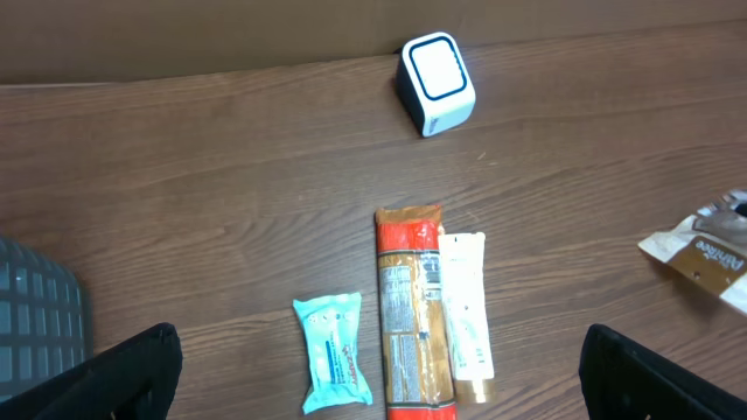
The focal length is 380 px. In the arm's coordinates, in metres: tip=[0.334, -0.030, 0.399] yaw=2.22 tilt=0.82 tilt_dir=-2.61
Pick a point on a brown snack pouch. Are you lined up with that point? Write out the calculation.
Brown snack pouch: pixel (409, 226)
Spot straight below the gripper: (331, 351)
Error right in the picture: about 0.094 m
Error up in the picture: about 0.157 m
Picture right, in the arm's axes = (cos(yaw), sin(yaw)) = (cos(2.22), sin(2.22)) = (-0.605, 0.797)
Picture up, in the arm's axes = (-sin(yaw), cos(yaw)) = (-0.797, -0.605)
Move = error right * picture right + error up * picture up = 0.094 * (-0.605, 0.797) + 0.157 * (-0.797, -0.605) = (-0.182, -0.020) m
Target = tip + move = (0.334, -0.030) + (-0.182, -0.020) = (0.152, -0.050) m
Length of the move = sqrt((-0.182)^2 + (-0.020)^2) = 0.183 m
Lined up (within 0.02 m)? 0.183 >= 0.02, so no
